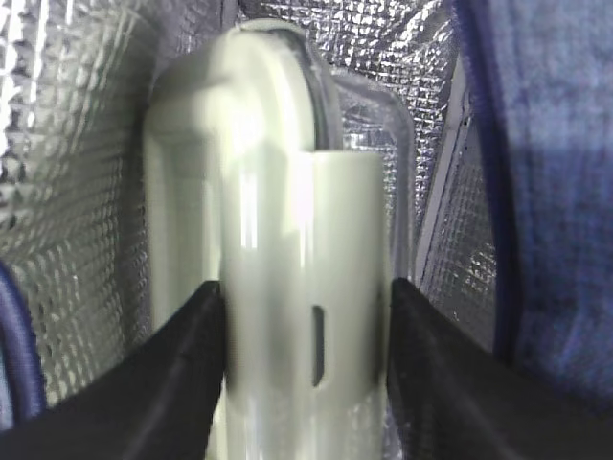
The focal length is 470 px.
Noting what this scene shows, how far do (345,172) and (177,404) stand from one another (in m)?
0.049

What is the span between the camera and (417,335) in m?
0.090

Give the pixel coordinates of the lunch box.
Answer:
(278, 239)

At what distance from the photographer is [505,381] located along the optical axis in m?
0.075

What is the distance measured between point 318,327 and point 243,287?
0.059ft

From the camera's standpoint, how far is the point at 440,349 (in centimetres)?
8.4

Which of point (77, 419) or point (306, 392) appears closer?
point (77, 419)

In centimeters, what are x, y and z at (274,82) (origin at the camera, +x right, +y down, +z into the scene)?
(-0.7, -2.5, 9.2)

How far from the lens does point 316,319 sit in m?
0.093

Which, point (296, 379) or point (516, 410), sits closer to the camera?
point (516, 410)

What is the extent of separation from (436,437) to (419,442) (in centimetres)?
1.2

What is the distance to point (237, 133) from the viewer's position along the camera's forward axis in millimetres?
94

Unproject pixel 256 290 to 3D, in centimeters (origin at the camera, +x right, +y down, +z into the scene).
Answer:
(-1.1, 1.6, 9.7)

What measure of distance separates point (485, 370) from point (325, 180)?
43 millimetres

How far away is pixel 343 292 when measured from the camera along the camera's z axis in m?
0.092

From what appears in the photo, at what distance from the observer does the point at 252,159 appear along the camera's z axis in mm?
93

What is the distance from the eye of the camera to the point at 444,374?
3.02 inches
